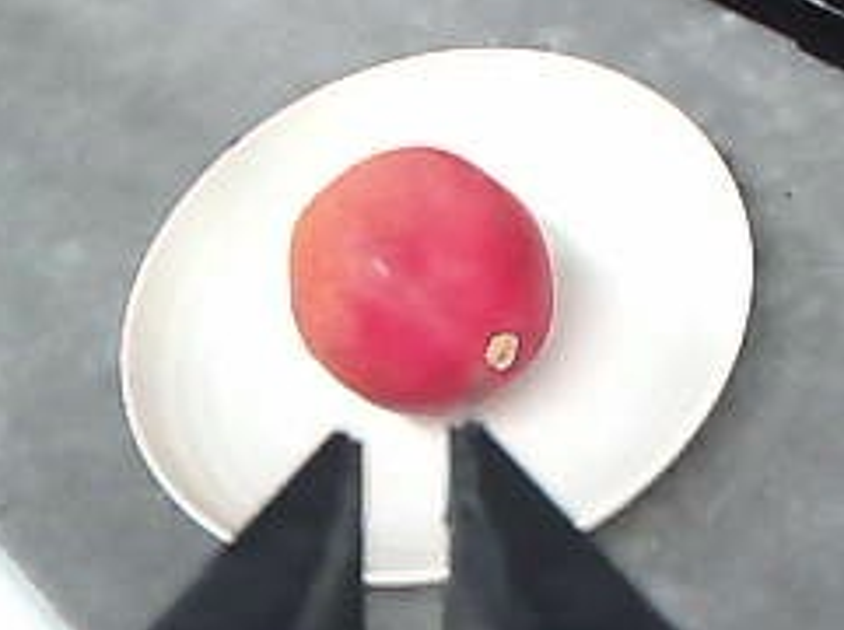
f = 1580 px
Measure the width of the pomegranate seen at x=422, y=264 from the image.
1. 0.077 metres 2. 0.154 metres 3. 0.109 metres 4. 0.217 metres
1. 0.077 metres
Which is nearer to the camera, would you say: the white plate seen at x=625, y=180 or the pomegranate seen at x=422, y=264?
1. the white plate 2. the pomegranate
2. the pomegranate
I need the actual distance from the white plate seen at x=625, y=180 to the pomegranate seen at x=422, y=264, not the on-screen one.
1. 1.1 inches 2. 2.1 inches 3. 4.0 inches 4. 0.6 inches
3. 4.0 inches
